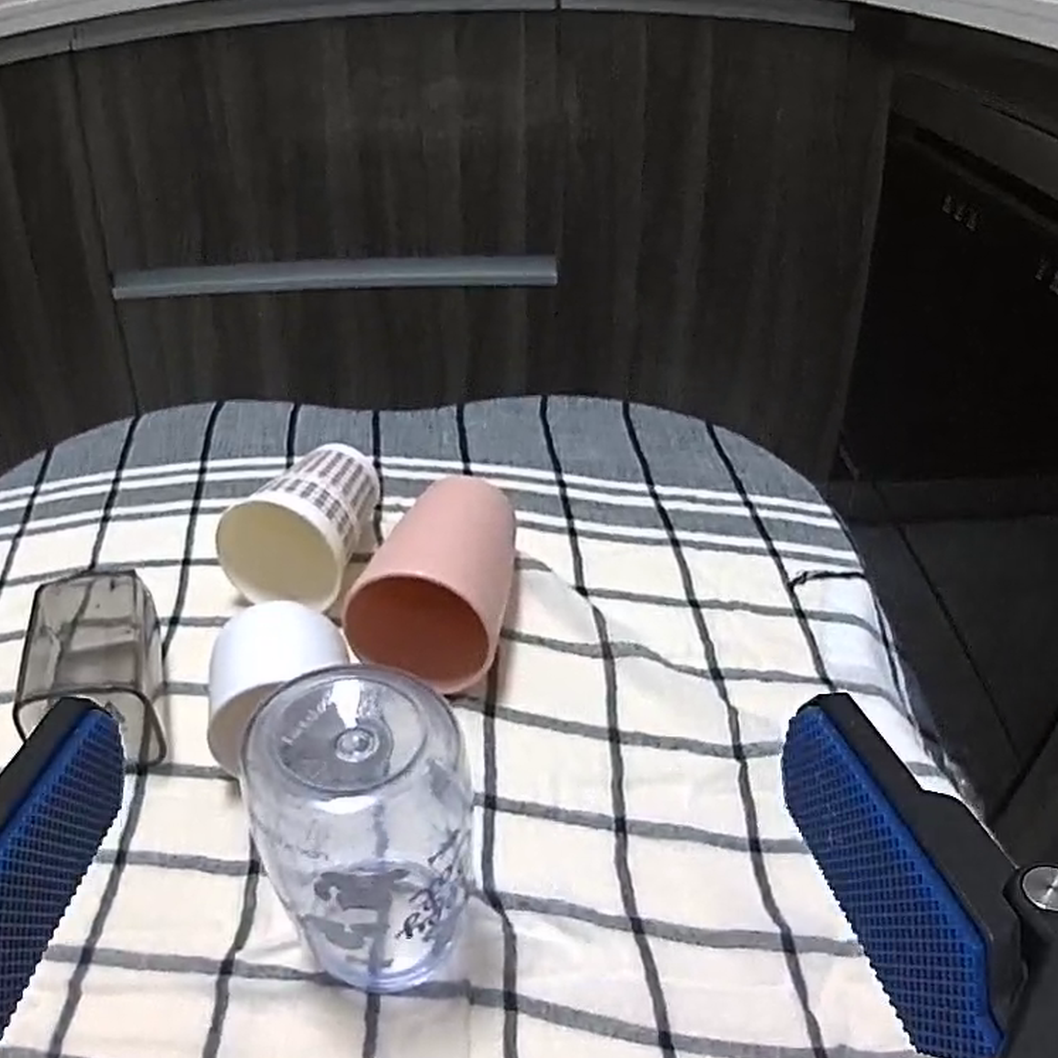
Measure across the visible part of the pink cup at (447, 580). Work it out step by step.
Physical size ≈ 6.5 cm
Endpoints: (377, 551), (506, 605)
Apparent size = √((506 − 377)² + (605 − 551)²) = 140 px
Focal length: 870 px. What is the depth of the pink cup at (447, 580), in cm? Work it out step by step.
Depth = focal length × physical size / apparent size = 870 × 6.5 / 140 = 40.4 cm
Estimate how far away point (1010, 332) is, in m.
0.677
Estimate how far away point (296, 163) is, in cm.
100.3
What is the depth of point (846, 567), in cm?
48.0
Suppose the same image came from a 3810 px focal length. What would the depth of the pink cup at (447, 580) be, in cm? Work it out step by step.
Depth = focal length × physical size / apparent size = 3810 × 6.5 / 140 = 176.9 cm
